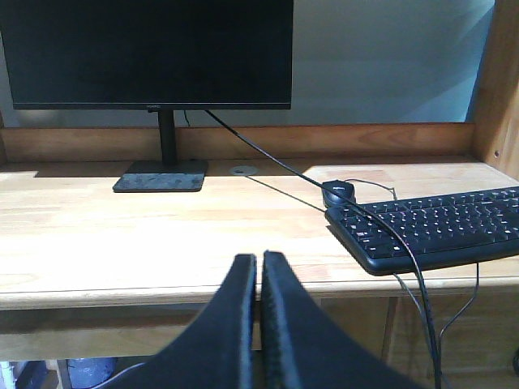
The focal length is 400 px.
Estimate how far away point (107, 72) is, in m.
0.765
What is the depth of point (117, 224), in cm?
66.5
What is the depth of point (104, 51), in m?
0.750
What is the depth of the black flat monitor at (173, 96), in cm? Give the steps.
Actual span ~ 57.9 cm
Edges: (11, 96), (291, 96)
Span in pixels = 291 - 11 = 280 px
Depth = focal length * actual span / span in pixels = 400 * 57.9 / 280 = 82.7 cm
